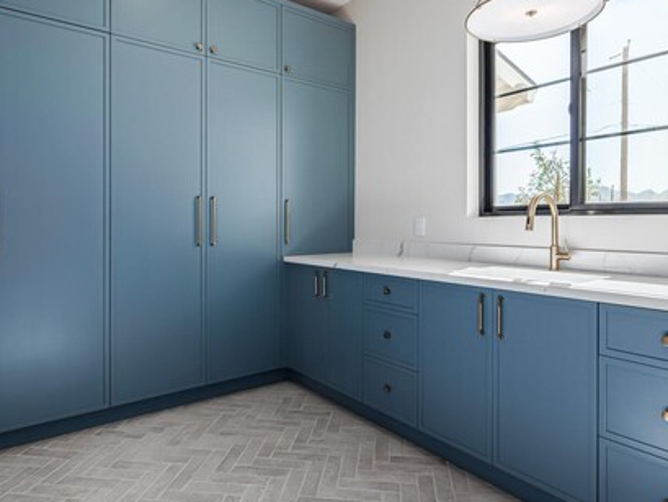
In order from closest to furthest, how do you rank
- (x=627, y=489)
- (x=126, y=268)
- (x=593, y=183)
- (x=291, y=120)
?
(x=627, y=489), (x=593, y=183), (x=126, y=268), (x=291, y=120)

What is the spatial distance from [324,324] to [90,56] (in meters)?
2.03

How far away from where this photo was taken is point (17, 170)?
2.52 m

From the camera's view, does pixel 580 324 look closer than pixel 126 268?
Yes

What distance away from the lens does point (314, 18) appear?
3593 millimetres

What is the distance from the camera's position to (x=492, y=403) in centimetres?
213

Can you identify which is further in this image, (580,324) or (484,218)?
(484,218)

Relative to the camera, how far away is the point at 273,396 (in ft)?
11.0

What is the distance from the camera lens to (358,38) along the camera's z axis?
380 centimetres

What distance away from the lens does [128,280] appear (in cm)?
291

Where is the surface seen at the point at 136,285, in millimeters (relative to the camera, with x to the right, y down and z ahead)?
(-1141, 194, 2936)

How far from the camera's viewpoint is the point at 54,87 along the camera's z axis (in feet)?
8.54

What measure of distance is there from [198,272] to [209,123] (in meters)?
0.94

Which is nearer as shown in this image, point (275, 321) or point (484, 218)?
point (484, 218)

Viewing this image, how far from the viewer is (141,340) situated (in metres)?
2.97

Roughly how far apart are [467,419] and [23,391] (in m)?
2.20

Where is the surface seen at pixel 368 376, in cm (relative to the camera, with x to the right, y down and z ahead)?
(20, 71, 284)

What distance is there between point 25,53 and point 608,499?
10.5 ft

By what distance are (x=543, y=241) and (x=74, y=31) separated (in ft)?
8.90

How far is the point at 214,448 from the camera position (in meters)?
2.60

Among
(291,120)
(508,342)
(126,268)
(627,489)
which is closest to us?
(627,489)

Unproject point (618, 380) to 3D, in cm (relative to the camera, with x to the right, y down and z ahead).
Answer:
(98, 44, 169)

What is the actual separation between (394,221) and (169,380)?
1797mm
